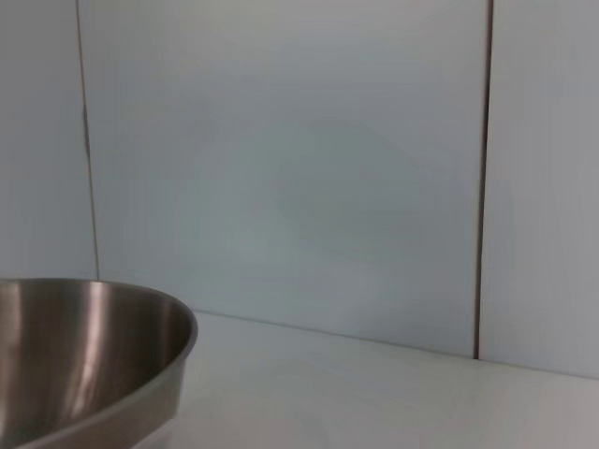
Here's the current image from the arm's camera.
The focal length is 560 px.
100 cm — is pixel (59, 272) closer than that to the camera?
Answer: yes
